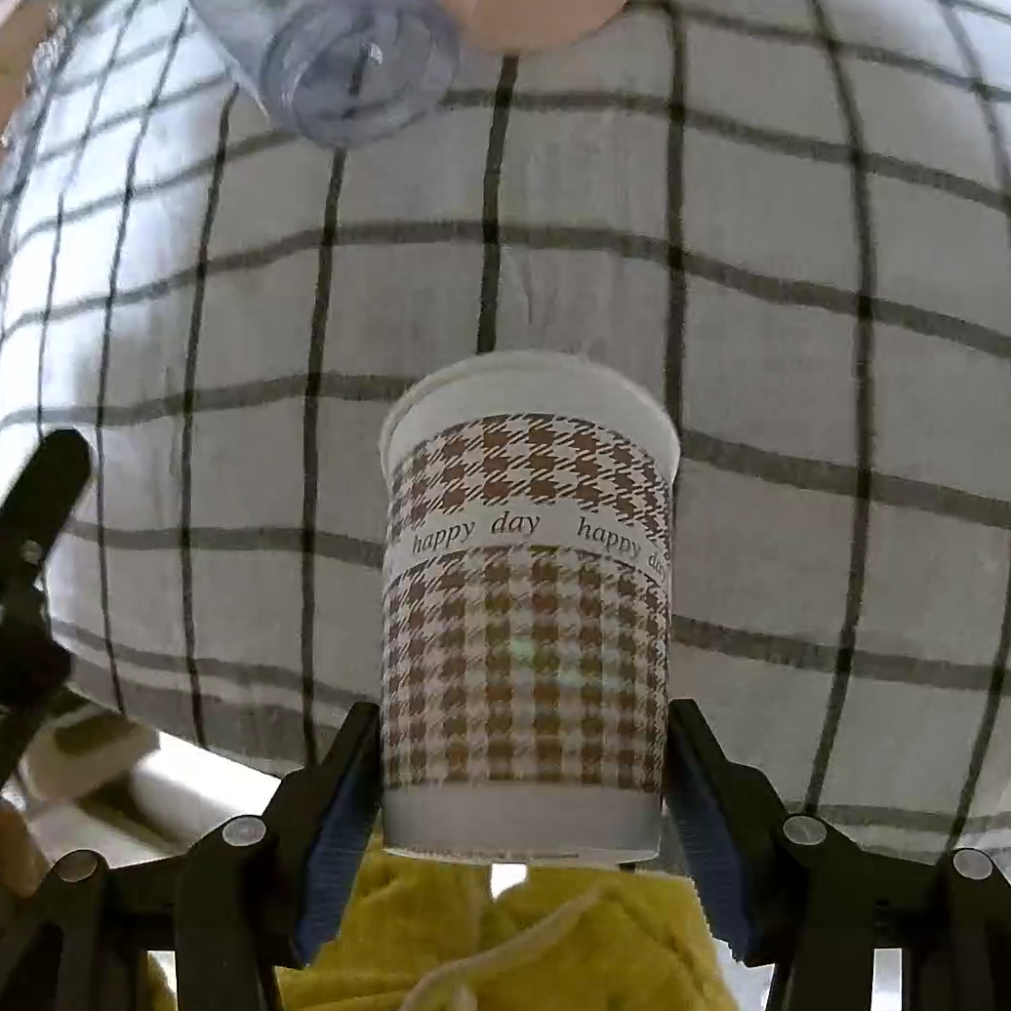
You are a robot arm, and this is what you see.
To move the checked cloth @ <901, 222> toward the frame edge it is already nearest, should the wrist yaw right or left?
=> Left.
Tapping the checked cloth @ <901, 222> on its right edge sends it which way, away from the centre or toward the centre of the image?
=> Toward the centre.
